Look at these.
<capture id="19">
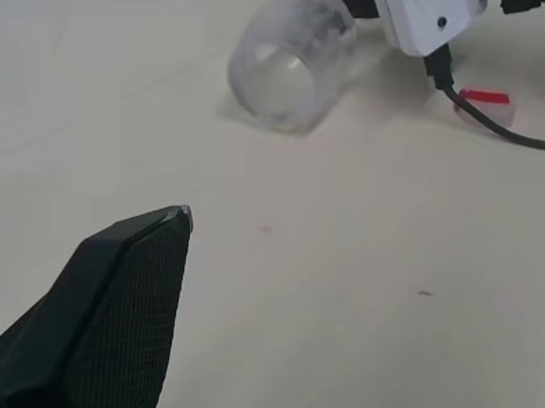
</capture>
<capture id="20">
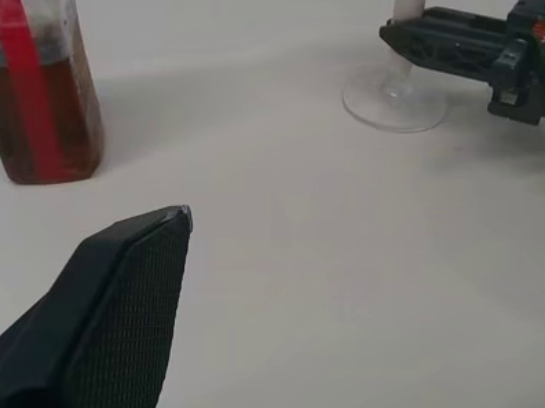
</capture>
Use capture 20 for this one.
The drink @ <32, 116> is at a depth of 25.3 centimeters.
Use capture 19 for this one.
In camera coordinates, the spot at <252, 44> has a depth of 31.9 centimeters.
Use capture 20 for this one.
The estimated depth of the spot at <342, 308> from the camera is 23.0 centimeters.
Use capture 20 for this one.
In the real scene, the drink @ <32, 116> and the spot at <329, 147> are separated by 15.0 centimeters, point to point.
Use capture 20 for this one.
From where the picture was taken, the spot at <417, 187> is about 28.5 centimeters away.
